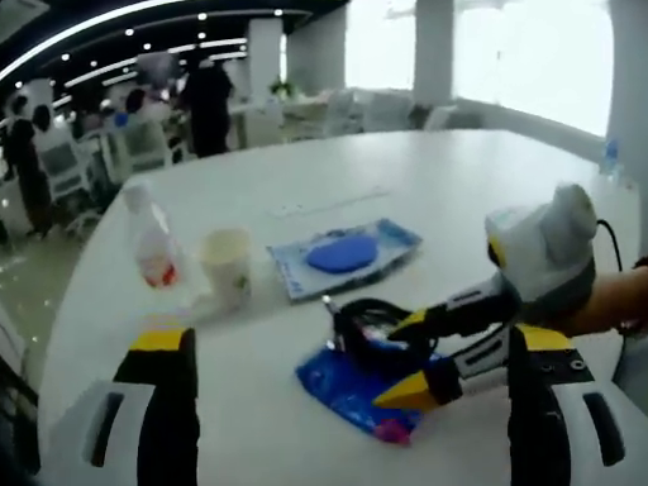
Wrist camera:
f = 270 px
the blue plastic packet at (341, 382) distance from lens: 21.7 centimeters
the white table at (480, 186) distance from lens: 61.8 centimeters
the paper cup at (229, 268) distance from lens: 27.9 centimeters
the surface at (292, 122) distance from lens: 317.8 centimeters
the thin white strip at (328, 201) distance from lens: 56.4 centimeters
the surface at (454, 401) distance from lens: 19.7 centimeters
